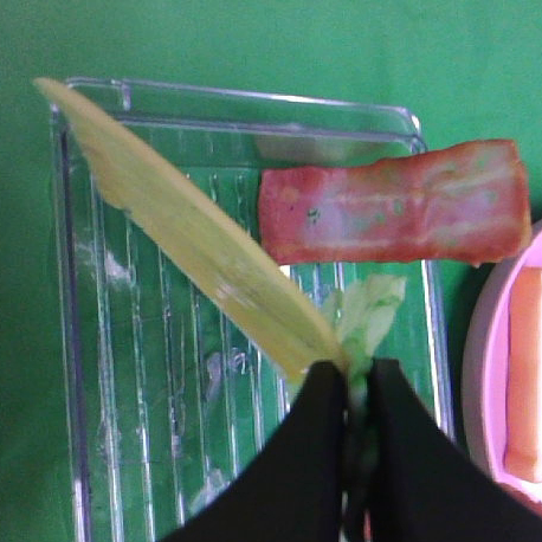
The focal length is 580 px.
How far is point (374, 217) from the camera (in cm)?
24.9
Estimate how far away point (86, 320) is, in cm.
20.8
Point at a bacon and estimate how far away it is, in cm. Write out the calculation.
Location: (455, 202)
Opposite edges: (259, 220), (528, 198)
Span in the image = sqrt((528 - 259)^2 + (220 - 198)^2) = 270 px
True span: about 10.8 cm
Depth = focal length * true span / span in the image = 580 * 10.8 / 270 = 23.2 cm
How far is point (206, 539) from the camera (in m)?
0.062
